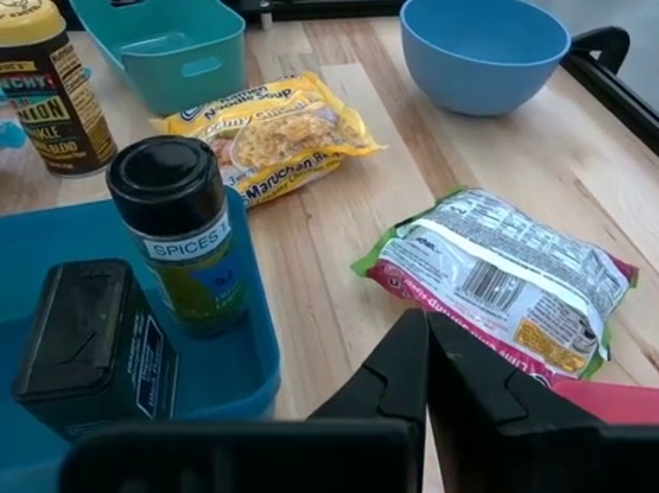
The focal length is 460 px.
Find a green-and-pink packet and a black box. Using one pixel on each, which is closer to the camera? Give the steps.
Green-and-pink packet: at (503, 280), depth ≈ 25.4 cm
Black box: at (85, 334), depth ≈ 16.2 cm
Depths: 16.2 < 25.4
Closer to the camera: black box
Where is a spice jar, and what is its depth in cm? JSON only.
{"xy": [187, 230], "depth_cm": 19.4}
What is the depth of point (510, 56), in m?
0.45
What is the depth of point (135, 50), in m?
0.44
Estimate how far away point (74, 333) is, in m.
0.16
